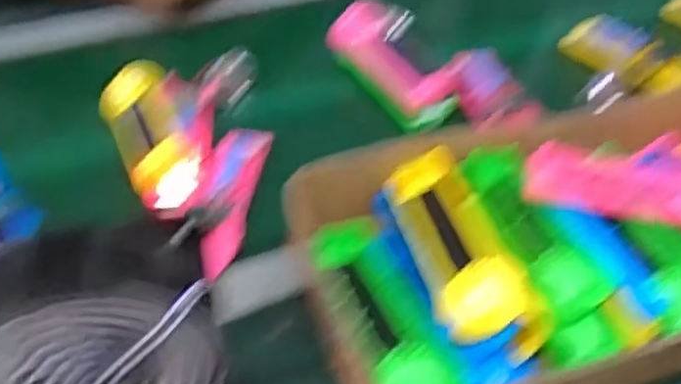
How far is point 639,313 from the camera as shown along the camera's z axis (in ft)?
1.485

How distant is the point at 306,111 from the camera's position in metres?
0.803

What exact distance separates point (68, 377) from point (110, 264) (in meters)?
0.064

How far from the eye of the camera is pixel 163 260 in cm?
38.0

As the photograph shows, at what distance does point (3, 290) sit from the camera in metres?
0.339

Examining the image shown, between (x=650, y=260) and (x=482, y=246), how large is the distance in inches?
4.67

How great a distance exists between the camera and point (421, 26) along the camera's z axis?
121.3 centimetres

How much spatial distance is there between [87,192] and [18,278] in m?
0.739

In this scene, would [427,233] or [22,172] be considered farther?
[22,172]

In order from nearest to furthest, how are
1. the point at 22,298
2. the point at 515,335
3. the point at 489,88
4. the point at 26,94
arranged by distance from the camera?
the point at 22,298, the point at 515,335, the point at 489,88, the point at 26,94

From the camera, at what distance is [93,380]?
37.3 centimetres

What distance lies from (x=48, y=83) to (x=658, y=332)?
0.820 metres

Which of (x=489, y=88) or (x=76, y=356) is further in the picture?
(x=489, y=88)

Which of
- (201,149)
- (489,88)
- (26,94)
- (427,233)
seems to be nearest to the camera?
(427,233)

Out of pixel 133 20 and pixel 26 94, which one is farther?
pixel 26 94

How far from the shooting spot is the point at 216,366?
1.329ft

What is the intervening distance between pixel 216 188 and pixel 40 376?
0.856ft

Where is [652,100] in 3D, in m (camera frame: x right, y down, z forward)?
(0.289, -0.085, 0.633)

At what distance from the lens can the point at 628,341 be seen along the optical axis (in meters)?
0.447

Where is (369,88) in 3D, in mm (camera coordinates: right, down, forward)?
(31, -110, 736)

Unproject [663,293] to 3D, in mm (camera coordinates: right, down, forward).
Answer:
(216, 68, 457)

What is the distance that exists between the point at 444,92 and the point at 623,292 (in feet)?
0.974

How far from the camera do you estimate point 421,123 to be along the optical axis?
27.14 inches
